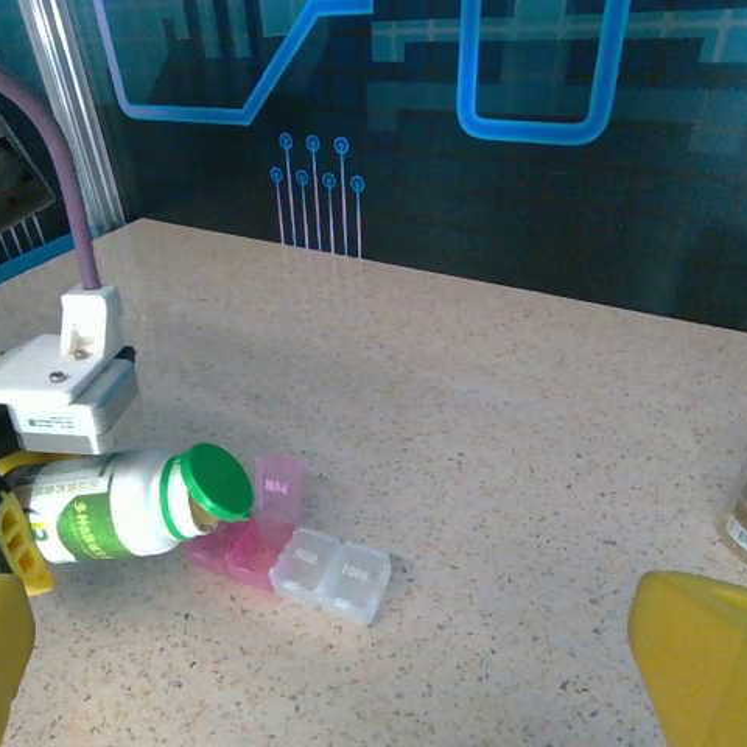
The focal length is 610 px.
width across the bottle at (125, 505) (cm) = 4.5
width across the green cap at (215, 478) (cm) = 4.0
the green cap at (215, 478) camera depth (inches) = 10.7
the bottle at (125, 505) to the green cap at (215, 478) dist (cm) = 4.0
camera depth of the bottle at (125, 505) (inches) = 10.4
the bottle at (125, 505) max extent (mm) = 101
